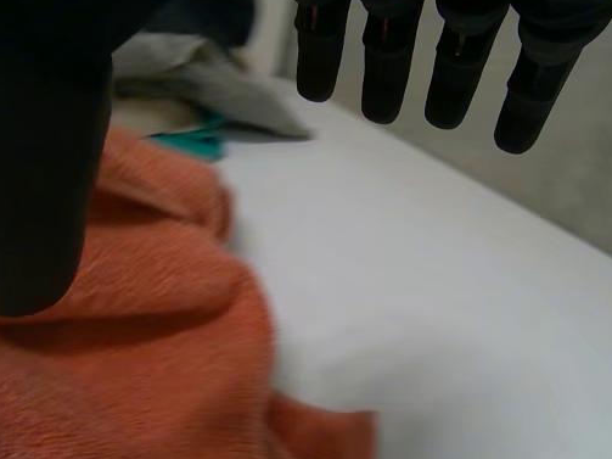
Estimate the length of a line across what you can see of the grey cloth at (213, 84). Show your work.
Real span ≈ 6.1 cm
Edge pixels: (208, 108), (222, 50)
Span in pixels = √((222 − 208)² + (108 − 50)²) = 60 px
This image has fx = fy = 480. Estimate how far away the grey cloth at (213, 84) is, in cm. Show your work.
Distance = focal length × real span / span in pixels = 480 × 6.1 / 60 = 48.8 cm
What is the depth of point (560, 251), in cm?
52.1
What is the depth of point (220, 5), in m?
0.613
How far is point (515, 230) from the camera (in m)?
0.542
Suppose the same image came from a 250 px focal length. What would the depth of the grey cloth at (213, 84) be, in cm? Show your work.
Distance = focal length × real span / span in pixels = 250 × 6.1 / 60 = 25.4 cm
